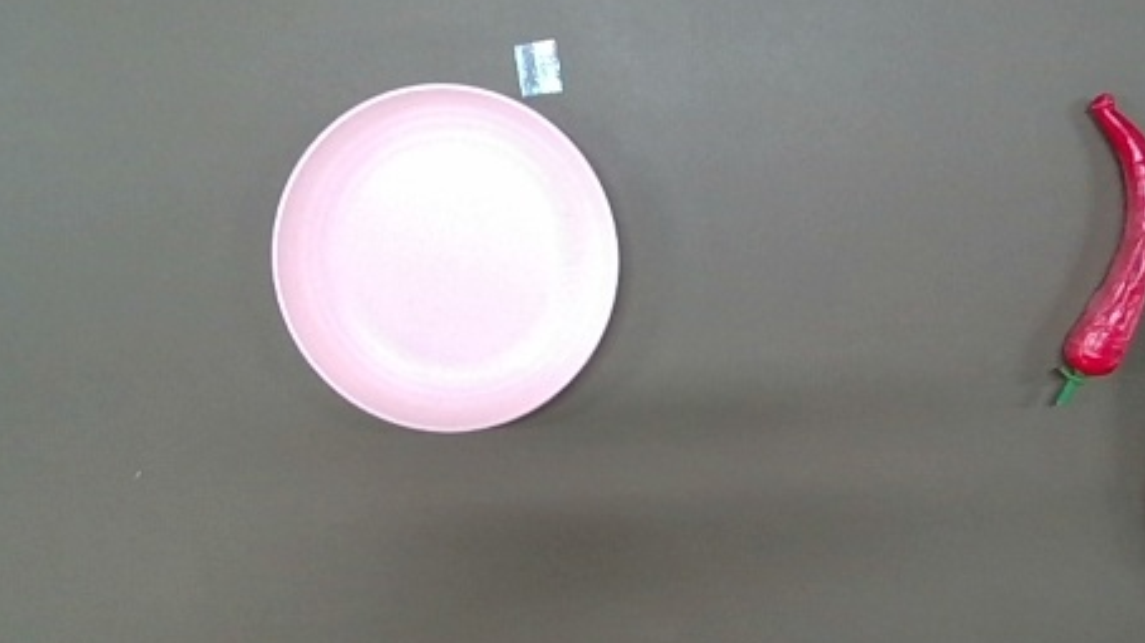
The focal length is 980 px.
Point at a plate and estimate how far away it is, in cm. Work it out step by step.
Position in the image: (445, 230)
Edges: (446, 84), (446, 429)
Size in the image = 429 - 84 = 345 px
Real size ≈ 19.9 cm
Depth = focal length · real size / size in the image = 980 · 19.9 / 345 = 56.5 cm
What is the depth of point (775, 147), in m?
0.565
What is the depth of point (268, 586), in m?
0.607
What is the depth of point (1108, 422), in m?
0.580
